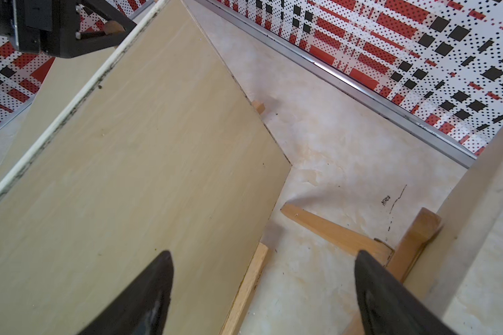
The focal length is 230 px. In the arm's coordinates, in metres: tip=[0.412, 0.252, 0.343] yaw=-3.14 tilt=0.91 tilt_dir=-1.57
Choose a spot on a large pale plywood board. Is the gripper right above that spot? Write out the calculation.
Large pale plywood board: pixel (131, 155)
Spot straight below the gripper: (260, 257)
Offset right in the image ≈ -0.098 m
Offset up in the image ≈ 0.065 m
Image right, in the arm's axes = (cos(yaw), sin(yaw)) = (cos(-3.14), sin(-3.14)) = (-1.000, -0.002)
Image up, in the arm's axes = (-sin(yaw), cos(yaw)) = (0.002, -1.000)
Move = offset right · image right + offset up · image up = -0.098 · (-1.000, -0.002) + 0.065 · (0.002, -1.000) = (0.098, -0.065) m
New position = tip + move = (0.412, 0.252) + (0.098, -0.065) = (0.510, 0.187) m
Length of the move = √(0.098² + (-0.065)²) = 0.118 m
Lined up (within 0.02 m)? 0.118 ≥ 0.02, so no
